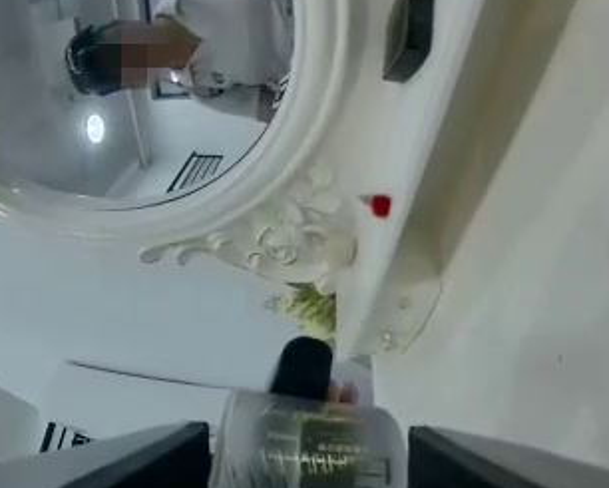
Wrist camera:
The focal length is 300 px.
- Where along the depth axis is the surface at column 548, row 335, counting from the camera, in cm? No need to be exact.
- 17 cm
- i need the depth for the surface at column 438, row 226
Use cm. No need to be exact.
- 31 cm
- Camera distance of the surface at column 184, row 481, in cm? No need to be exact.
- 6 cm
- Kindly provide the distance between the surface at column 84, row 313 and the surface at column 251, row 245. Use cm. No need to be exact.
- 58 cm
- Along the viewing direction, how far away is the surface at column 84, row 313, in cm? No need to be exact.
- 65 cm
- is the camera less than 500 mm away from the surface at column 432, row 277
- Yes
